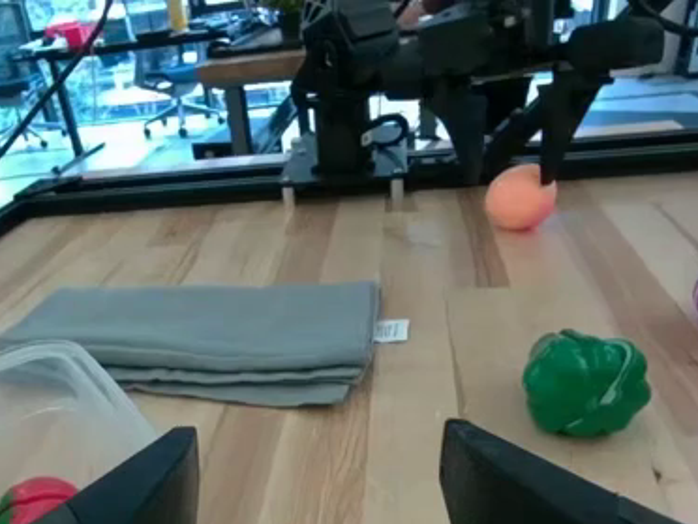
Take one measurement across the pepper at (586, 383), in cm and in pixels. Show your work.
Actual span ≈ 4.6 cm
Opposite edges: (577, 437), (595, 337)
Span in the image = sqrt((595 - 577)^2 + (437 - 337)^2) = 102 px
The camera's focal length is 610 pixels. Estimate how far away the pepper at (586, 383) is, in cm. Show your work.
Distance = focal length * actual span / span in the image = 610 * 4.6 / 102 = 27.5 cm
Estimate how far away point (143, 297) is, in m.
0.446
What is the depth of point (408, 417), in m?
0.311
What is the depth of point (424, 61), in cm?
41.8
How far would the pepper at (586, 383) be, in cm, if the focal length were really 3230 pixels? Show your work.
Distance = focal length * actual span / span in the image = 3230 * 4.6 / 102 = 145.7 cm
